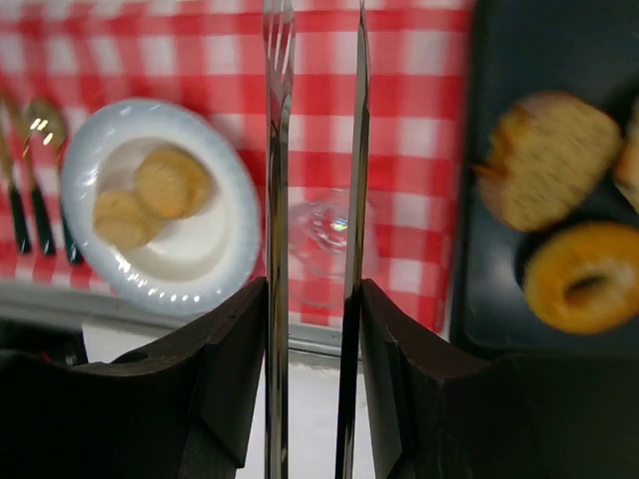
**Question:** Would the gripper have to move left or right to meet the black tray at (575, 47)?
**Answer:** right

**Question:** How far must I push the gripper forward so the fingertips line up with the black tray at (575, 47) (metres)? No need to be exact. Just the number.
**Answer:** 0.21

